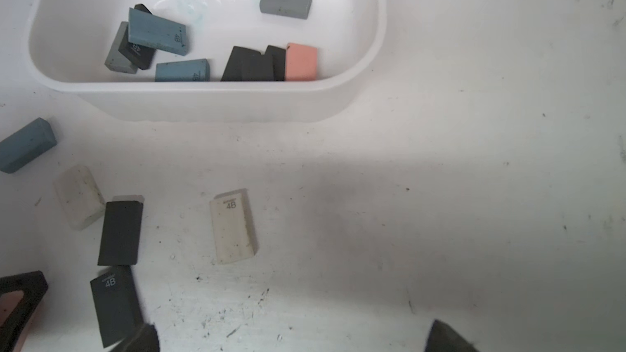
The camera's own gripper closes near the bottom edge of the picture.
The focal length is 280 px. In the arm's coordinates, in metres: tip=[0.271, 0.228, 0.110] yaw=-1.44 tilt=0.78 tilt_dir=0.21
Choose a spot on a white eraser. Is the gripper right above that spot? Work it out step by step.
White eraser: pixel (81, 201)
Where the gripper would land: (303, 307)
Offset right in the picture ≈ -0.171 m
Offset up in the picture ≈ 0.068 m
Picture right, in the arm's axes = (cos(yaw), sin(yaw)) = (cos(-1.44), sin(-1.44)) = (0.130, -0.991)
Picture up, in the arm's axes = (-sin(yaw), cos(yaw)) = (0.991, 0.130)
Move = offset right · picture right + offset up · picture up = -0.171 · (0.130, -0.991) + 0.068 · (0.991, 0.130) = (0.045, 0.178) m
Target = tip + move = (0.271, 0.228) + (0.045, 0.178) = (0.316, 0.406) m
Length of the move = √(0.045² + 0.178²) = 0.184 m
Lined up (within 0.02 m)? 0.184 ≥ 0.02, so no
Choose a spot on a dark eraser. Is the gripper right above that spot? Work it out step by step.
Dark eraser: pixel (120, 237)
Where the gripper would land: (303, 307)
Offset right in the picture ≈ -0.135 m
Offset up in the picture ≈ 0.043 m
Picture right, in the arm's axes = (cos(yaw), sin(yaw)) = (cos(-1.44), sin(-1.44)) = (0.130, -0.991)
Picture up, in the arm's axes = (-sin(yaw), cos(yaw)) = (0.991, 0.130)
Move = offset right · picture right + offset up · picture up = -0.135 · (0.130, -0.991) + 0.043 · (0.991, 0.130) = (0.025, 0.139) m
Target = tip + move = (0.271, 0.228) + (0.025, 0.139) = (0.296, 0.367) m
Length of the move = √(0.025² + 0.139²) = 0.141 m
Lined up (within 0.02 m)? 0.141 ≥ 0.02, so no
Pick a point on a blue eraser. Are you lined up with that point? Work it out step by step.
Blue eraser: pixel (32, 139)
Where the gripper would land: (303, 307)
Offset right in the picture ≈ -0.228 m
Offset up in the picture ≈ 0.119 m
Picture right, in the arm's axes = (cos(yaw), sin(yaw)) = (cos(-1.44), sin(-1.44)) = (0.130, -0.991)
Picture up, in the arm's axes = (-sin(yaw), cos(yaw)) = (0.991, 0.130)
Move = offset right · picture right + offset up · picture up = -0.228 · (0.130, -0.991) + 0.119 · (0.991, 0.130) = (0.088, 0.241) m
Target = tip + move = (0.271, 0.228) + (0.088, 0.241) = (0.359, 0.469) m
Length of the move = √(0.088² + 0.241²) = 0.257 m
Lined up (within 0.02 m)? 0.257 ≥ 0.02, so no
